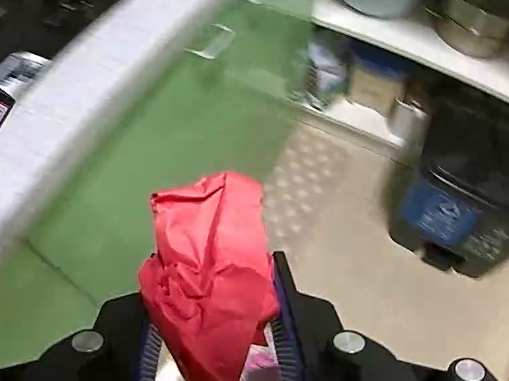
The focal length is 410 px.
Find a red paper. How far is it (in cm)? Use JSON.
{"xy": [207, 288], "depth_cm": 9.2}
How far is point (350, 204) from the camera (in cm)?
115.5
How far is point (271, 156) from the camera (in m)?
1.131
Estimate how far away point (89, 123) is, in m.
0.366
